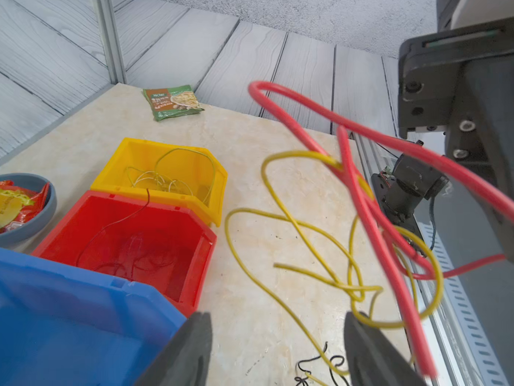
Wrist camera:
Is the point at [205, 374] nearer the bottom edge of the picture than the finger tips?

yes

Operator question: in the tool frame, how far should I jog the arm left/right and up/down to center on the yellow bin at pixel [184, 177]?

0.159 m left, then 0.120 m down

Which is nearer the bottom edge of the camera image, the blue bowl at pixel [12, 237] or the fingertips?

the fingertips

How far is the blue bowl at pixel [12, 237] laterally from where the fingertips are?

0.321 m left

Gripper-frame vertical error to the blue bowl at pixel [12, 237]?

0.112 m down

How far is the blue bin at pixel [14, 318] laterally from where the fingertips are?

0.287 m left

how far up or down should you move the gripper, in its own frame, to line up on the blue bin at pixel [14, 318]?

0.169 m down

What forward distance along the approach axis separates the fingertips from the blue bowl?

about 0.181 m

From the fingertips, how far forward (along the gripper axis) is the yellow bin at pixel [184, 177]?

about 0.347 m

